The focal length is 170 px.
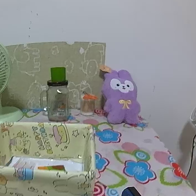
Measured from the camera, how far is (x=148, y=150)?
1.477 feet

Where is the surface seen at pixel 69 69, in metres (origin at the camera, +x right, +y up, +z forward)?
(-0.108, 0.115, 0.688)

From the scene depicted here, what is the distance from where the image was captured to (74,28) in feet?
2.122

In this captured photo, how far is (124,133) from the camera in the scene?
0.541 m

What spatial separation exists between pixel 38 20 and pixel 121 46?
0.341m

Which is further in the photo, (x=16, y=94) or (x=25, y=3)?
(x=16, y=94)

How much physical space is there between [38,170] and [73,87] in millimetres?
531

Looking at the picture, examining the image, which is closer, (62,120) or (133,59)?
(62,120)

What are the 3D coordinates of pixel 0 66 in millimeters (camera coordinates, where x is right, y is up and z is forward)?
(-278, 107, 451)

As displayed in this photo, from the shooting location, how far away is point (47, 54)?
0.659m

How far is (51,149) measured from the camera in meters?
0.343

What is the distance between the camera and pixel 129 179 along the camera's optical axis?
1.082 ft

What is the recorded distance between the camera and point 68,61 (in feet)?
2.226

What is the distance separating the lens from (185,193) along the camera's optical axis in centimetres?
29.5

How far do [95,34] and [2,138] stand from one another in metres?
0.528

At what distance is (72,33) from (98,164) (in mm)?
504

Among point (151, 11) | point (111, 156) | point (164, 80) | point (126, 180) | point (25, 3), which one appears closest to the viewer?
point (126, 180)
